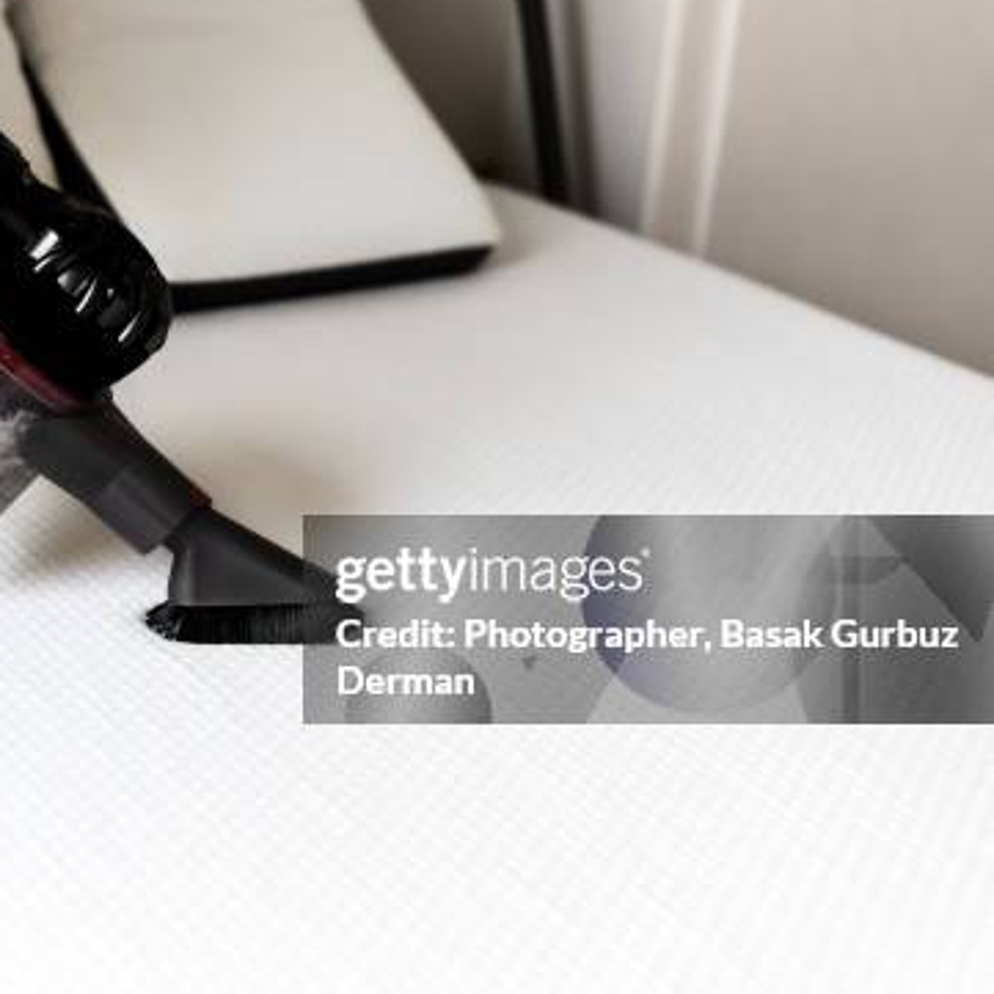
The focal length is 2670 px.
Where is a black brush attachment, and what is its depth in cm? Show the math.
Pixel: (191, 532)
Edge pixels: (37, 422), (326, 642)
Apparent span = √((326 − 37)² + (642 − 422)²) = 363 px
True span ≈ 20.1 cm
Depth = focal length × true span / apparent span = 2670 × 20.1 / 363 = 147.8 cm
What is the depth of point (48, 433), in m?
1.45
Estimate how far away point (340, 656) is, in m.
1.46
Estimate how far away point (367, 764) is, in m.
1.37
